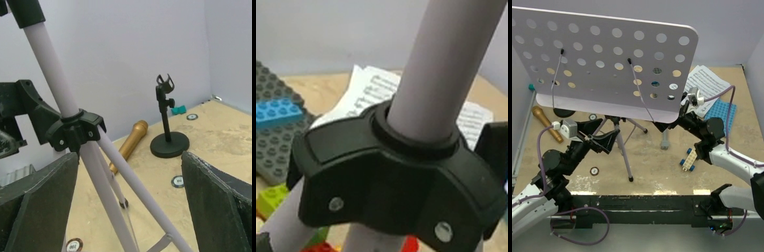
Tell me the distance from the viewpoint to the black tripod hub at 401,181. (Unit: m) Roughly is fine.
Roughly 0.16 m.
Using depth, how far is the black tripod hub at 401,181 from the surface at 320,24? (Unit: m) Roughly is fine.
Roughly 0.69 m.
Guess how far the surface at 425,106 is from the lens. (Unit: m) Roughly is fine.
Roughly 0.15 m.
